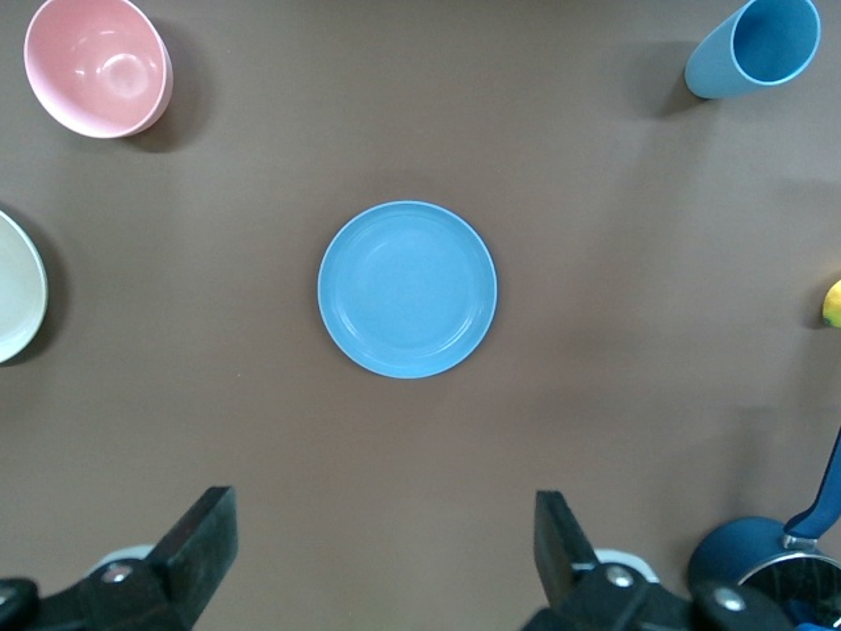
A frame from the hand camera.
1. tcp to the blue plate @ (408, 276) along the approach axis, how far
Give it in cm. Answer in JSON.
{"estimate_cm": 42.7}
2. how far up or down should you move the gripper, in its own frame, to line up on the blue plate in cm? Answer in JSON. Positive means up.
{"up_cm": 5.7}
